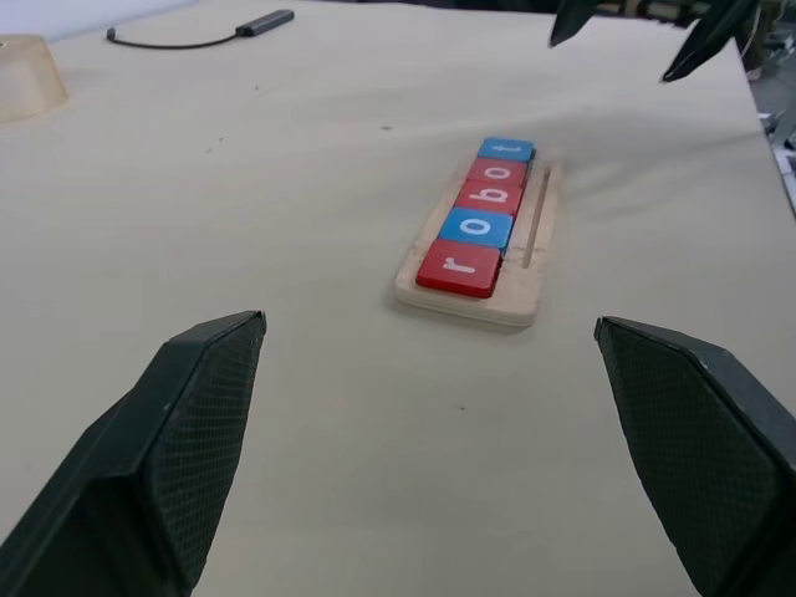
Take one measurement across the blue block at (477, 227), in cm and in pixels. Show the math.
True size ≈ 3.4 cm
Endpoints: (446, 221), (509, 233)
Size in pixels = √((509 - 446)² + (233 - 221)²) = 64 px
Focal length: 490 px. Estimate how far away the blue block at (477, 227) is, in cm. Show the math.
Depth = focal length · true size / size in pixels = 490 · 3.4 / 64 = 26.0 cm
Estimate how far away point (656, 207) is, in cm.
29.8
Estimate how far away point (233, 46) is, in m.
0.62
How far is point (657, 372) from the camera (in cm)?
8.1
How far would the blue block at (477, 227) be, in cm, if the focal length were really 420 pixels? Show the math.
Depth = focal length · true size / size in pixels = 420 · 3.4 / 64 = 22.3 cm
